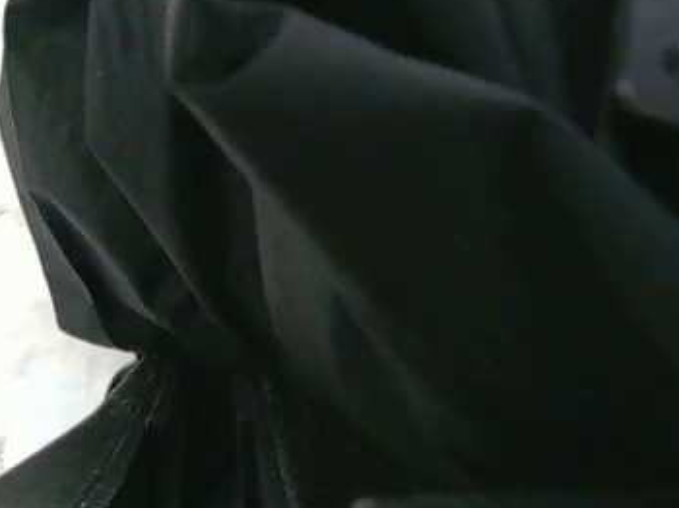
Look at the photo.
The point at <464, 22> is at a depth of 5 inches.
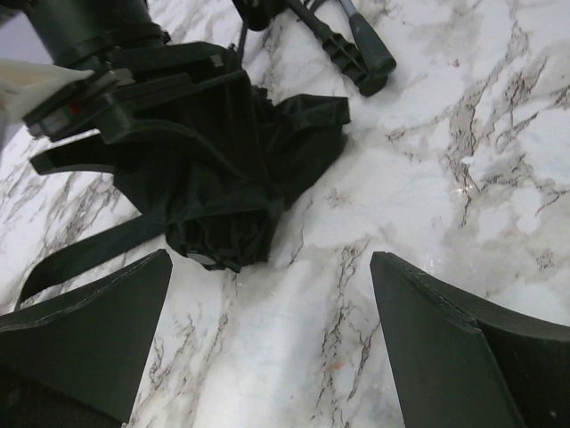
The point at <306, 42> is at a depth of 13 inches.
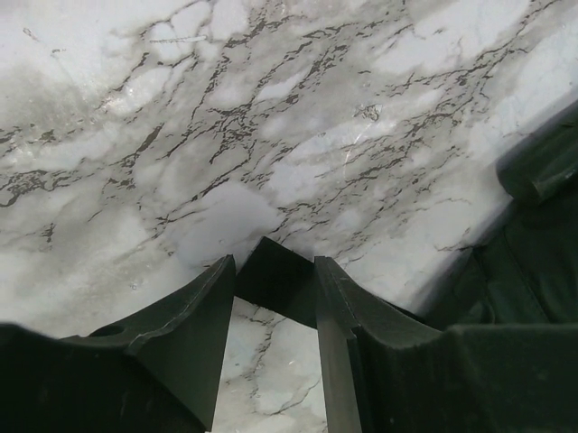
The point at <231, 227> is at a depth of 6 inches.
